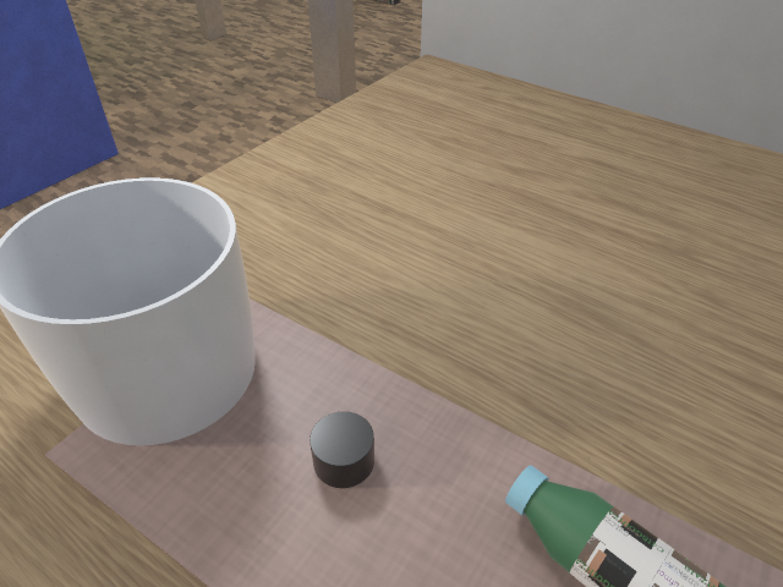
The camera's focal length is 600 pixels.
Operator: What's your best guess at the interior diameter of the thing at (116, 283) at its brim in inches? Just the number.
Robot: 6.0
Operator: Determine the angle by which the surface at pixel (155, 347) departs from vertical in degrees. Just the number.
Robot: 1
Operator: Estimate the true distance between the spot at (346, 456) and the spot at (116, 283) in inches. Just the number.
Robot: 10.1
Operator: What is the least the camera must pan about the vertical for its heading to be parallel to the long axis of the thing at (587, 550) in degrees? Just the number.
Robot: 47
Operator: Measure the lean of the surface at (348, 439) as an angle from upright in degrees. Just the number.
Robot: 90
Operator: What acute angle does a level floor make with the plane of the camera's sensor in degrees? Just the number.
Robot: 47
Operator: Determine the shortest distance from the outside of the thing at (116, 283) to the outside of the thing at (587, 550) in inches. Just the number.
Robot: 8.5
